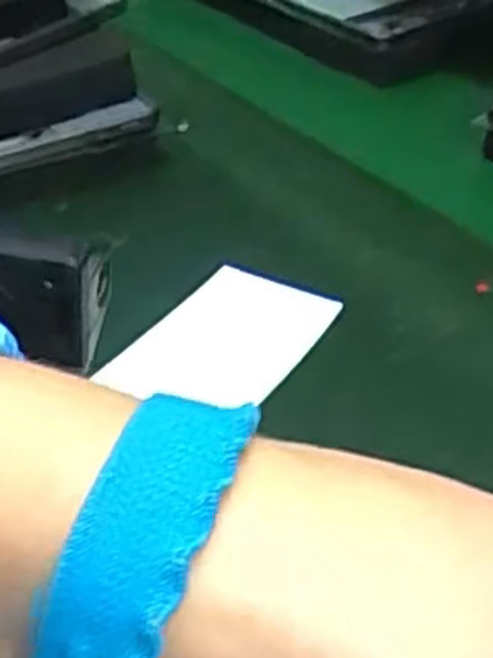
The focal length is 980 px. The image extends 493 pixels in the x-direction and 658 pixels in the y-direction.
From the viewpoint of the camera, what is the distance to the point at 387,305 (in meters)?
0.38

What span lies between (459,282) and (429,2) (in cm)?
28.5

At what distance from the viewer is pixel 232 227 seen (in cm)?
41.7

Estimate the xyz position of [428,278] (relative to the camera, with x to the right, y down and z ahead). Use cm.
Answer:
(7.3, -2.0, 39.2)

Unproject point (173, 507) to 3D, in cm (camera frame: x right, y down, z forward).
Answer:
(-1.1, 2.6, 14.2)

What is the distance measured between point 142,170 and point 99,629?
0.32m

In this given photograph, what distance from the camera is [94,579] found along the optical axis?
0.465 ft

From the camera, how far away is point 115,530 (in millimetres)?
142

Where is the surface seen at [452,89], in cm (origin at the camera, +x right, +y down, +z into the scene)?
(11.5, -13.3, 54.1)

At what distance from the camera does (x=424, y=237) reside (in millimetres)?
412

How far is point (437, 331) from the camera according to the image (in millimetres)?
371

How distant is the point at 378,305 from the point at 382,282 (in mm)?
13

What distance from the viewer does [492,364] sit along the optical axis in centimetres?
35.5

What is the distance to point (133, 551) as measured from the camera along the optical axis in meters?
0.14

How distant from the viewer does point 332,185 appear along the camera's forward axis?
0.45 m
